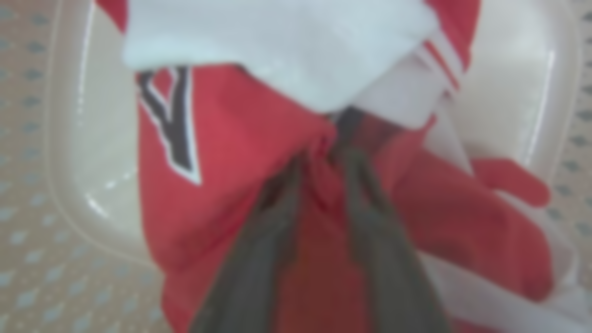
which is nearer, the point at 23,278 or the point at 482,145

point at 23,278

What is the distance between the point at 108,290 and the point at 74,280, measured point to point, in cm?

1.5

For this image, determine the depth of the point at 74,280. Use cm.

18.7

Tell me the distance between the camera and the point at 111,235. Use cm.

21.4

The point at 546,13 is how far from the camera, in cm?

16.9

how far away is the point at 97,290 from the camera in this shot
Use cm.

18.9

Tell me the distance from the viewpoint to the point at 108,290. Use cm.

19.1

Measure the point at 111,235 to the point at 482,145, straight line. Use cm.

21.2

